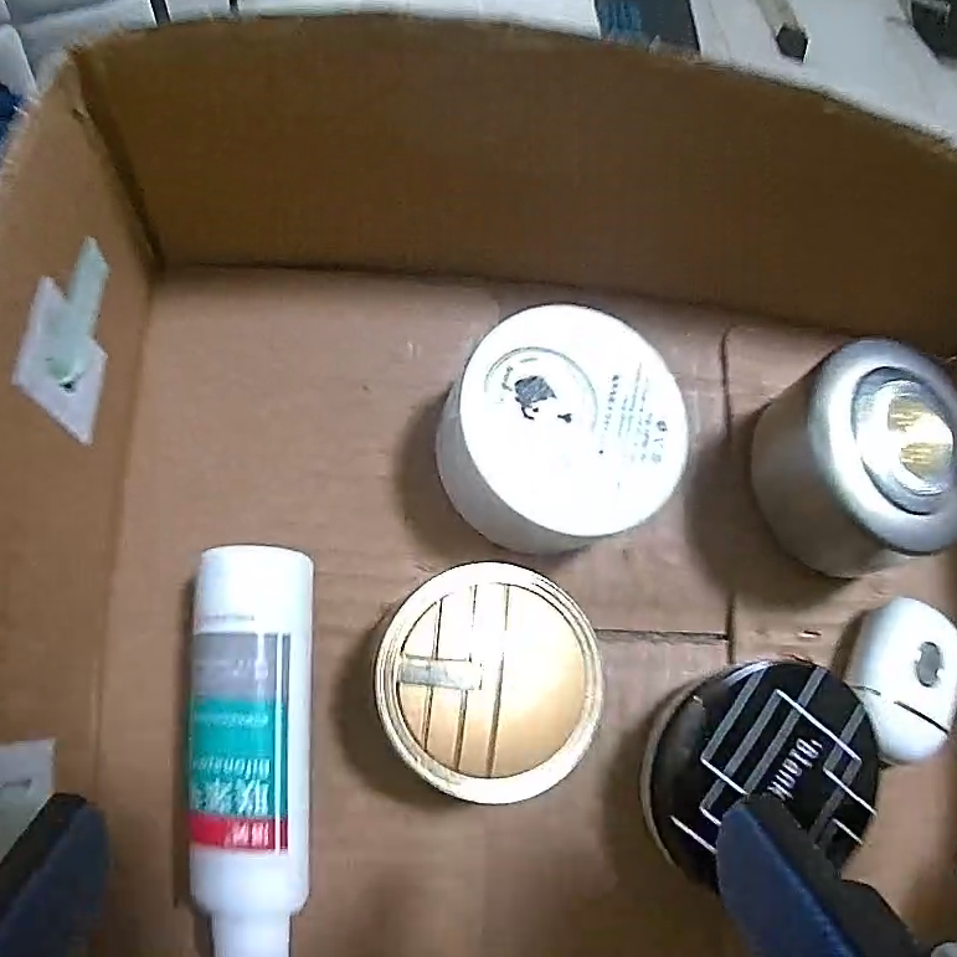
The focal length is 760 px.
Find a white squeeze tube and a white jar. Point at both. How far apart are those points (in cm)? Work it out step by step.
White squeeze tube: pixel (243, 744), depth ≈ 18.0 cm
White jar: pixel (562, 417), depth ≈ 19.2 cm
Difference in the image plane ≈ 11.5 cm
Depth difference = 19.2 - 18.0 = 1.2 cm
Straight-line distance = √(difference in the image plane² + depth difference²) = √(11.5² + 1.2²) = 11.6 cm
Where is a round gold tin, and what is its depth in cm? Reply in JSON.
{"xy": [488, 682], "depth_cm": 19.1}
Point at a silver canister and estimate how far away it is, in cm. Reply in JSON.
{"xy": [863, 458], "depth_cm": 18.0}
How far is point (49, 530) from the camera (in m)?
0.174
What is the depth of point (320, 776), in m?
0.211
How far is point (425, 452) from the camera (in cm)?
22.7
